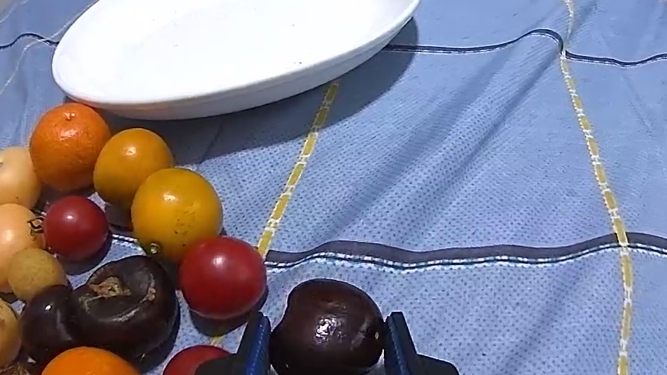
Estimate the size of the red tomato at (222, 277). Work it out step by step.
Real size ≈ 2.9 cm
Edges: (222, 236), (222, 319)
Size in pixels = 319 − 236 = 83 px
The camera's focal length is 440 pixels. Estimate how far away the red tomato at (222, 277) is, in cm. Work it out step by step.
Depth = focal length × real size ÷ size in pixels = 440 × 2.9 ÷ 83 = 15.4 cm
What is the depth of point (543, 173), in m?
0.188
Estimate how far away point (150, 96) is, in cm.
18.7
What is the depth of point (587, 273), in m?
0.150
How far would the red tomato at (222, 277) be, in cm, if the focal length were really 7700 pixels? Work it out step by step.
Depth = focal length × real size ÷ size in pixels = 7700 × 2.9 ÷ 83 = 269.0 cm
